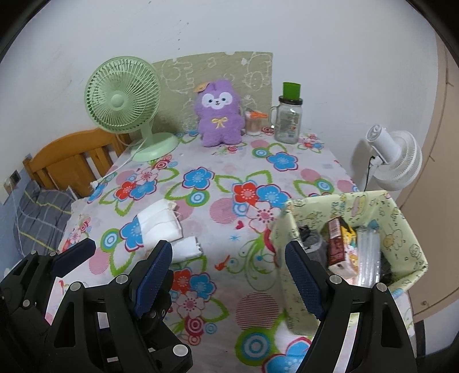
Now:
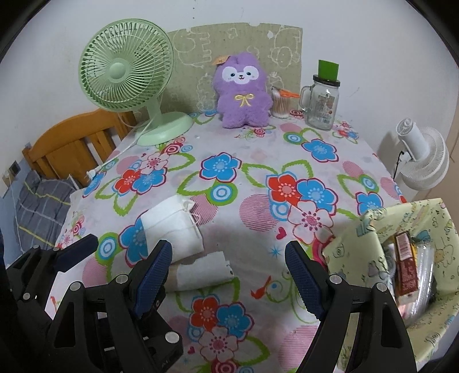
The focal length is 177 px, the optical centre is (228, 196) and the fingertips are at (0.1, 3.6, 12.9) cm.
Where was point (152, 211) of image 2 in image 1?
[145, 211]
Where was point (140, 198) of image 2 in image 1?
[136, 203]
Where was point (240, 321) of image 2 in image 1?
[206, 286]
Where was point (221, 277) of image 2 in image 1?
[193, 254]
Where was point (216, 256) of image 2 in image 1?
[190, 239]
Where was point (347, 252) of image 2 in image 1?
[280, 233]
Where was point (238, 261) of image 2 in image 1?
[206, 243]
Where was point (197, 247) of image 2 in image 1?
[177, 235]
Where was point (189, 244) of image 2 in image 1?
[172, 233]
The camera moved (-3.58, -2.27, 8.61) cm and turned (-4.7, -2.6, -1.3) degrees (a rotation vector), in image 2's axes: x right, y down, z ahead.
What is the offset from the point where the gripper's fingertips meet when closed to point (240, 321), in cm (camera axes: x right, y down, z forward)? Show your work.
In image 1: (206, 286)
Lens distortion: too large to triangulate
Depth ~ 15.3 cm
Right of the camera ~ 1.3 cm
Down from the camera ~ 13.2 cm
From the fingertips = (right, down, depth) - fingertips = (1.3, 13.2, 15.3) - (0.1, 3.6, 12.9) = (1.2, 9.6, 2.4) cm
Between the fingers? no
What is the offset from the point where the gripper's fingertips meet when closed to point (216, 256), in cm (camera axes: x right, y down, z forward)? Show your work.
In image 1: (190, 239)
Lens distortion: small
Corrected for the turn = (190, 239) rotated by (4.7, 2.6, 1.3) degrees = (198, 223)
Disparity in y = 223 - 256 = -33 px
Pixels from centre = 223 - 196 = 27 px
Depth = (focal length * move down - pixels from centre * move ahead) / disparity = (177 * (-2.27) - 27 * 8.61) / (-33) = (-401.79 - 232.47) / (-33) = -634.26 / (-33) = 19.2 cm
Right of the camera ~ -1.3 cm
Down from the camera ~ 6.7 cm
From the fingertips = (right, down, depth) - fingertips = (-1.3, 6.7, 19.2) - (0.1, 3.6, 12.9) = (-1.4, 3.1, 6.3) cm
Between the fingers? no
